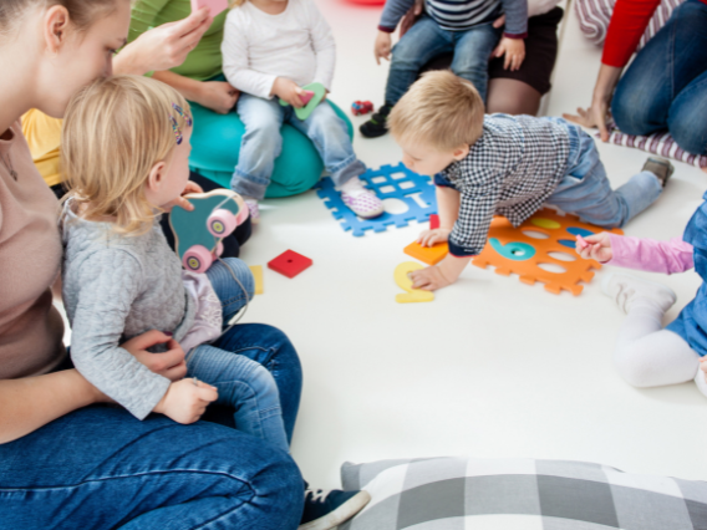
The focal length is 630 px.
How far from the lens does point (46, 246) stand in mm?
862

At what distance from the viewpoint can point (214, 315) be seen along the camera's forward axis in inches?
46.1

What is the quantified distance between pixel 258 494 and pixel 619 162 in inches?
72.3

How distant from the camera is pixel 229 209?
1496 millimetres

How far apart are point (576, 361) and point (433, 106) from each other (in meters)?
0.67

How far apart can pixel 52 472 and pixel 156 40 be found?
917 mm

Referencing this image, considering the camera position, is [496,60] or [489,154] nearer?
[489,154]

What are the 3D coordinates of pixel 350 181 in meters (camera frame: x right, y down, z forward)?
(-0.01, -0.27, 2.02)

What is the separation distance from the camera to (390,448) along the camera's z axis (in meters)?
1.26

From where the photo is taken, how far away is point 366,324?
5.15 ft

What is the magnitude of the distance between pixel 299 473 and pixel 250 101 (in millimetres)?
1377

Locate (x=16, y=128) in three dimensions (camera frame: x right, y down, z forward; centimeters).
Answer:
(-52, -21, 93)

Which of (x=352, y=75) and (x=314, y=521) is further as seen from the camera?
(x=352, y=75)

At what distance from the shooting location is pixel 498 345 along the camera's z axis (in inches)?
59.7

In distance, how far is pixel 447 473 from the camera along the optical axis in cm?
104

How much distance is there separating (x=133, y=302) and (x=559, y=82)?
2.35 m

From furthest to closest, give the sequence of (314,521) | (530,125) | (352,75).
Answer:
(352,75) > (530,125) > (314,521)

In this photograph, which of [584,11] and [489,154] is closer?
[489,154]

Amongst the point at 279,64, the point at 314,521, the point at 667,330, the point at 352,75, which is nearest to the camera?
the point at 314,521

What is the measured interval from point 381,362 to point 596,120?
1.47 meters

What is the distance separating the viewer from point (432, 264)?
178 cm

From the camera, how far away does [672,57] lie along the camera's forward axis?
2290mm

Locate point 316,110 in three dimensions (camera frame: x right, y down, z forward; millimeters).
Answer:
(-122, -507, 2046)
